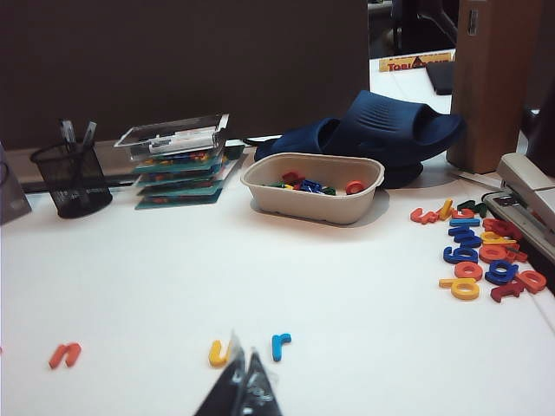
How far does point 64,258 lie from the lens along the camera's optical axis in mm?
509

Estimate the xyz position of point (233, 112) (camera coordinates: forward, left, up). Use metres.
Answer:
(0.734, 0.091, 0.176)

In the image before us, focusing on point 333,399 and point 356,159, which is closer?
point 333,399

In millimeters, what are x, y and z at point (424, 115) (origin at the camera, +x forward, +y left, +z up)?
(556, -199, 128)

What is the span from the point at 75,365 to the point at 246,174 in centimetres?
30.2

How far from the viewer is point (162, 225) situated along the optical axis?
55.3cm

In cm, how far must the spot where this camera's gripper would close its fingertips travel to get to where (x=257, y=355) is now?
25.4

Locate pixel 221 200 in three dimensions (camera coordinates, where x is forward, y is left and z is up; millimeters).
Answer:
(597, 92, 9)

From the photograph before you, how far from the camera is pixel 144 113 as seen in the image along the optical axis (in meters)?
0.748

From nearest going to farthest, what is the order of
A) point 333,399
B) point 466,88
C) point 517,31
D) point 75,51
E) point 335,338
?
point 333,399, point 335,338, point 517,31, point 466,88, point 75,51

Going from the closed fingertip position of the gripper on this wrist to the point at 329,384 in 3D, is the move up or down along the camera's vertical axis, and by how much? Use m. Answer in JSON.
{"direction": "down", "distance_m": 0.097}

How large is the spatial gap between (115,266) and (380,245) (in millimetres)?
314

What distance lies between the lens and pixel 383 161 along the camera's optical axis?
0.532 m

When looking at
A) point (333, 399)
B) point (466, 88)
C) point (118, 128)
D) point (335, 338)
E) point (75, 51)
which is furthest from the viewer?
point (118, 128)

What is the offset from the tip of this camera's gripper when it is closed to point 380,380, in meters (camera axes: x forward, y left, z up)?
(0.203, -0.083, -0.093)

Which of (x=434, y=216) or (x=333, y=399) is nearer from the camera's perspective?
(x=333, y=399)

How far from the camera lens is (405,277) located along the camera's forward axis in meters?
0.393

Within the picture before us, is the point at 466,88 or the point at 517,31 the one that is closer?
the point at 517,31

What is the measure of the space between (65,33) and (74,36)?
0.015m

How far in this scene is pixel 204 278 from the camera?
434 mm

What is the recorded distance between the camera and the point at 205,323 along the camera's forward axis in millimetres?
373

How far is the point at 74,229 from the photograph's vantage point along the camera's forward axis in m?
0.577

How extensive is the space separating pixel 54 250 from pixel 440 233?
19.44 inches

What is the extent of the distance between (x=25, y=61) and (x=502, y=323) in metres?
0.833

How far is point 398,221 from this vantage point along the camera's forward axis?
48.2cm

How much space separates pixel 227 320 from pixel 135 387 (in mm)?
94

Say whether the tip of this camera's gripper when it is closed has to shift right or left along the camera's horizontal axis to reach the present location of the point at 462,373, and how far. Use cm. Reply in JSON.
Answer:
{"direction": "right", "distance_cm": 14.2}
